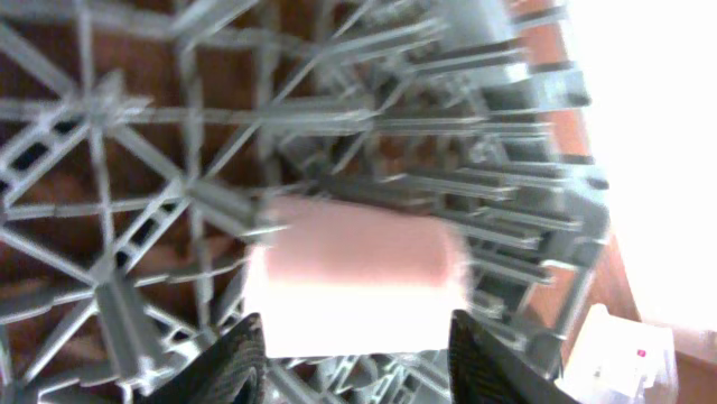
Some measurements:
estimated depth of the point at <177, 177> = 16.3 cm
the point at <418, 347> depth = 14.7 cm
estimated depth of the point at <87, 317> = 15.0 cm
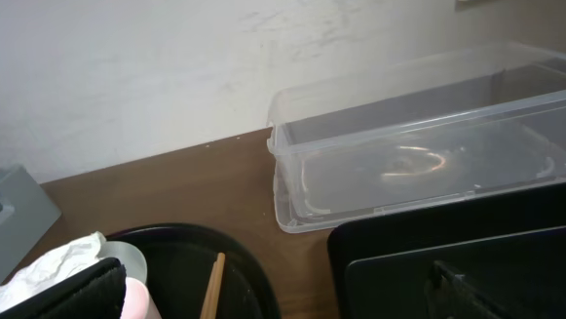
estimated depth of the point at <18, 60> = 54.0 cm
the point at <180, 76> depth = 57.1 cm
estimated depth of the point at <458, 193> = 33.8 cm
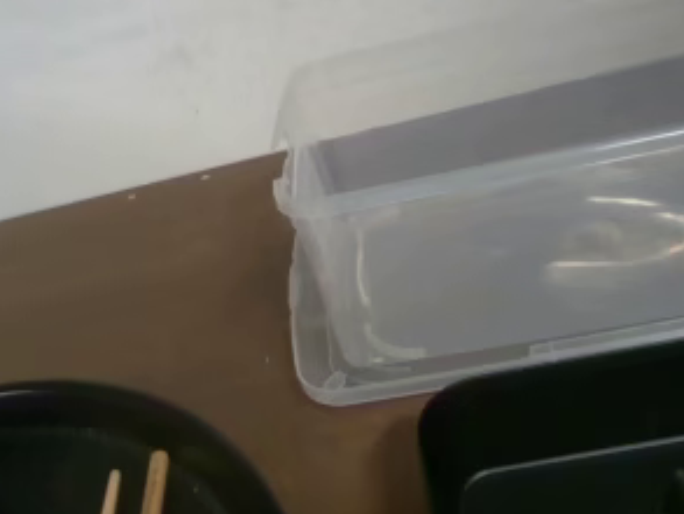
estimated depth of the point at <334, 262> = 32.4 cm
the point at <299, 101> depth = 42.7 cm
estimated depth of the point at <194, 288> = 47.3 cm
